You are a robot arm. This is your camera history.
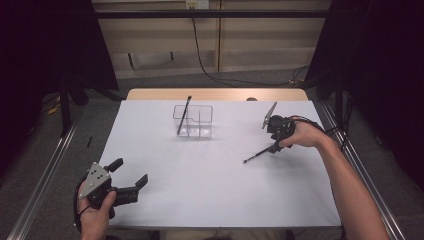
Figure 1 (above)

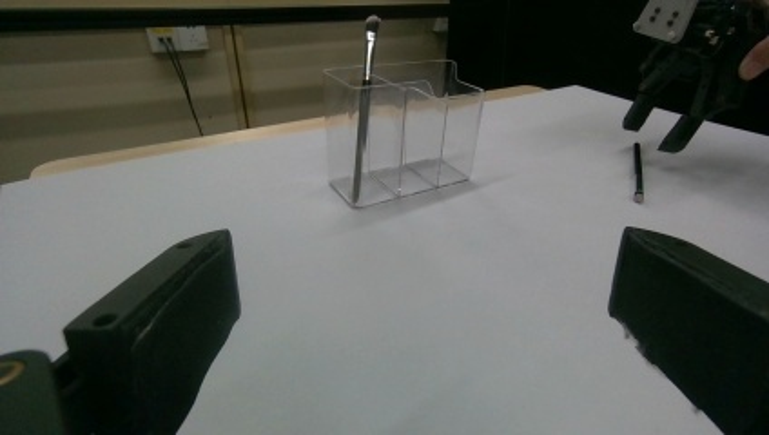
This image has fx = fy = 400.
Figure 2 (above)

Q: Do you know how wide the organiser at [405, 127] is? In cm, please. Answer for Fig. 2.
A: 13.1 cm.
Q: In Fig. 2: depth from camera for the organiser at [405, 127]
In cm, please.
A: 30.8 cm.
